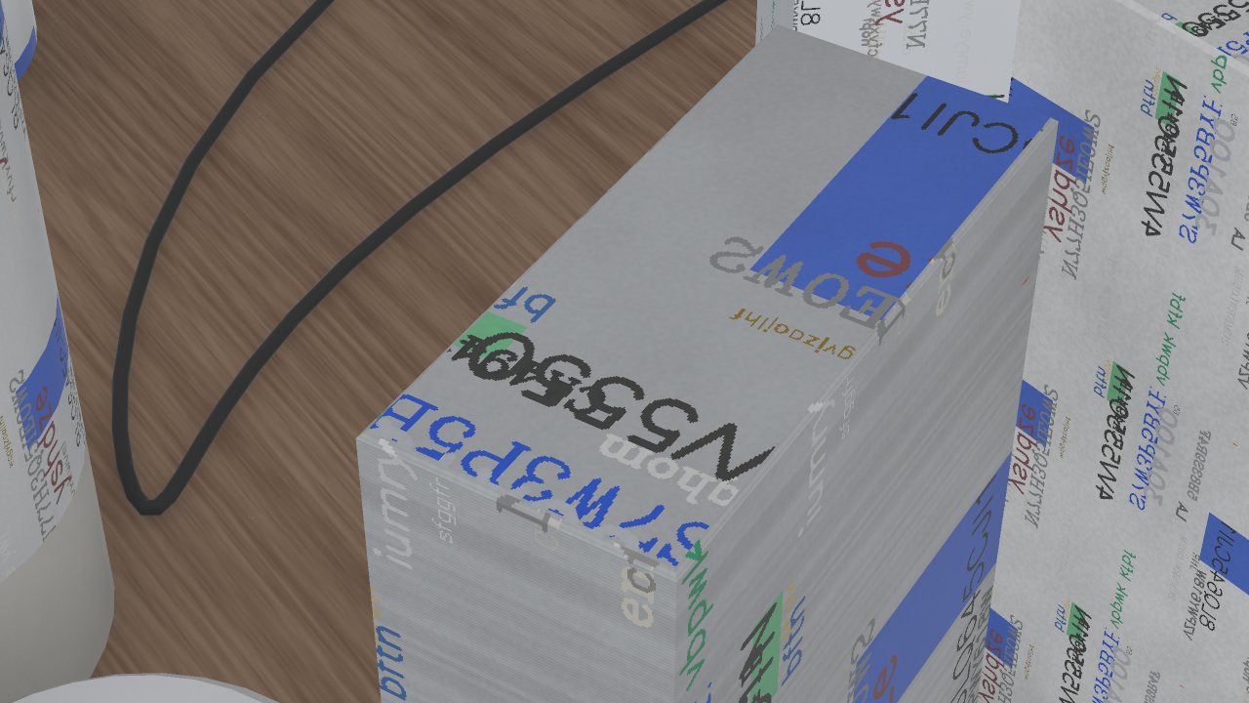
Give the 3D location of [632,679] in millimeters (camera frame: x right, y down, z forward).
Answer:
(1, 34, 265)

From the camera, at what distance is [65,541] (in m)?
0.441

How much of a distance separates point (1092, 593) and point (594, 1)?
0.900 feet

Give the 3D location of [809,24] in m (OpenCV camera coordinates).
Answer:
(0.034, -0.060, 0.468)

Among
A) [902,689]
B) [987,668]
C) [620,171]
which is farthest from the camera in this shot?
[620,171]

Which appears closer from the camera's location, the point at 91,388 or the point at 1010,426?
the point at 1010,426

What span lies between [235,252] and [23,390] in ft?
0.475

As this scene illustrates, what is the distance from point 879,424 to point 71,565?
0.666ft

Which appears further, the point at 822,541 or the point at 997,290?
the point at 997,290

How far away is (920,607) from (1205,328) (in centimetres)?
5.9

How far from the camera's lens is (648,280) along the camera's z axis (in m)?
0.285

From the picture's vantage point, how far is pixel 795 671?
296 mm

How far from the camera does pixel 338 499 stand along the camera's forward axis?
498mm

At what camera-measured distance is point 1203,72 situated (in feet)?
1.085

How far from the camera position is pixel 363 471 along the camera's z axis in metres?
0.269

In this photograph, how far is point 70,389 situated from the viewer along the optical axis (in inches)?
17.22

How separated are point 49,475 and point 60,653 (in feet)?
0.128

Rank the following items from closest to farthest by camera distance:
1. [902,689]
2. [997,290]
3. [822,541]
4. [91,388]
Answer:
1. [822,541]
2. [997,290]
3. [902,689]
4. [91,388]

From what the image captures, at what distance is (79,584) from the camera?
17.74 inches

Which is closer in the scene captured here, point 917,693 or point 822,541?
point 822,541

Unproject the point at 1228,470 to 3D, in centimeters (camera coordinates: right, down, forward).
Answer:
(8.6, 1.7, 36.1)

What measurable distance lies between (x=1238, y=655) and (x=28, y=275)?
7.84 inches

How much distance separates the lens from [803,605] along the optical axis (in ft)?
0.950
